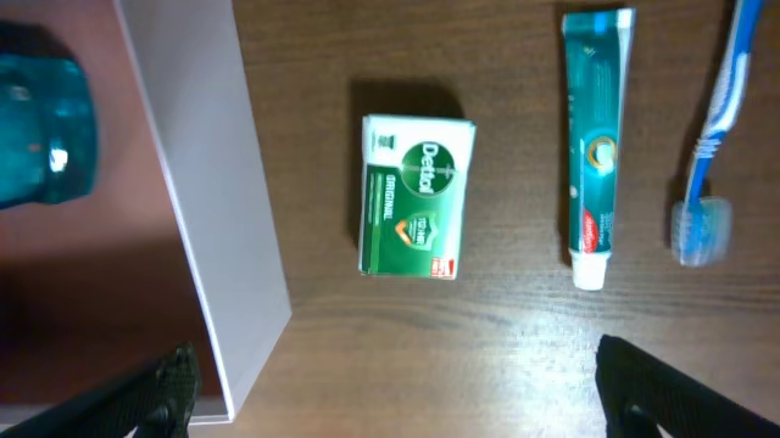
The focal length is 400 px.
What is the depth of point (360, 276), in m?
0.252
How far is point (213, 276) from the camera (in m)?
0.166
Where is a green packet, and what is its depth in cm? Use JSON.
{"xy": [418, 147], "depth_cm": 19.8}
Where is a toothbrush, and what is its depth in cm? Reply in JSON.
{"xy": [700, 214], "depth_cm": 21.3}
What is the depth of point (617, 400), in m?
0.085
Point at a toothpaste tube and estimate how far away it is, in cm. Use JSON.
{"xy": [597, 31], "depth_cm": 19.5}
